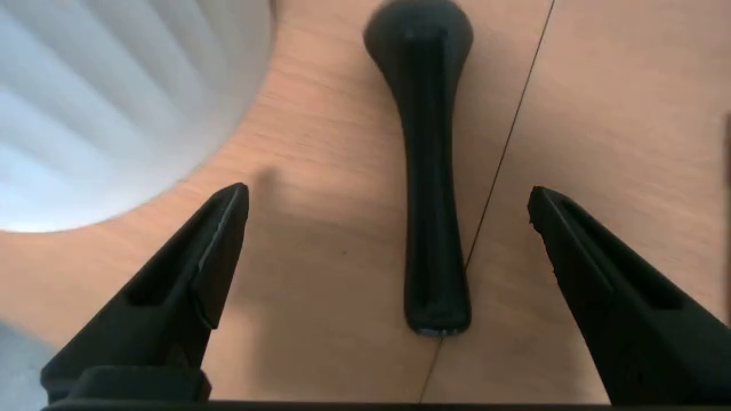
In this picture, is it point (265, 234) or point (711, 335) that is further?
point (265, 234)

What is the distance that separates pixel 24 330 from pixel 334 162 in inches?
4.88

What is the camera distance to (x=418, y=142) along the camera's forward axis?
0.13m

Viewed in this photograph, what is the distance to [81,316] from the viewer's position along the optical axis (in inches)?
5.11

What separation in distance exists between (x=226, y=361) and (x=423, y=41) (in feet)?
0.42

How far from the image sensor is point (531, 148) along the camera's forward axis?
0.474ft

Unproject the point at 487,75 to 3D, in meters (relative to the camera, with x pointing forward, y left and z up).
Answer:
(0.159, -0.053, 0.055)

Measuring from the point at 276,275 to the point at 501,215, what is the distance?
0.08 meters

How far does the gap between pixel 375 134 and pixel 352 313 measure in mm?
69

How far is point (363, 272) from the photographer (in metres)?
0.13

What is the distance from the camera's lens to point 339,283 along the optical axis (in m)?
0.13

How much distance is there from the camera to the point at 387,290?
12.7 cm

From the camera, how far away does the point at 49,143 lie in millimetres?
102

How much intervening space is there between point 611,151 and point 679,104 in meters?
0.04

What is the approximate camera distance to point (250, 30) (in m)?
0.15

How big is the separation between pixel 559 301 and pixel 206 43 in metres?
0.15

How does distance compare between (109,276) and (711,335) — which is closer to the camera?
(711,335)

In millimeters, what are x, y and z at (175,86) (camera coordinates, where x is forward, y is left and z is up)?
(122, 62, 39)

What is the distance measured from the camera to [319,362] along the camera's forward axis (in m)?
0.12

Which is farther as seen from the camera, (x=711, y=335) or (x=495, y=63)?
(x=495, y=63)

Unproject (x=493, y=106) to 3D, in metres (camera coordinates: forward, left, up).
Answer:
(0.153, -0.053, 0.040)
